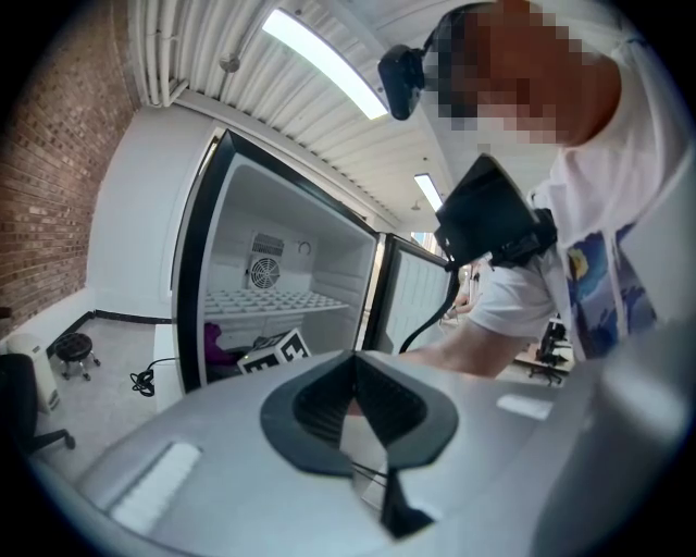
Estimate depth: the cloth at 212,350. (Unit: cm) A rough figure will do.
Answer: 21 cm
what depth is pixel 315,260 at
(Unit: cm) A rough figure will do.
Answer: 49 cm
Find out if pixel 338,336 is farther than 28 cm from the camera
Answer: yes
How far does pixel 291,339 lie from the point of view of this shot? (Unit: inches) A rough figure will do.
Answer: 9 in
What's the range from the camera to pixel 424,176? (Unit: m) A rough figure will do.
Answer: 1.68 m
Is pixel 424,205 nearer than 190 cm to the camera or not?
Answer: no
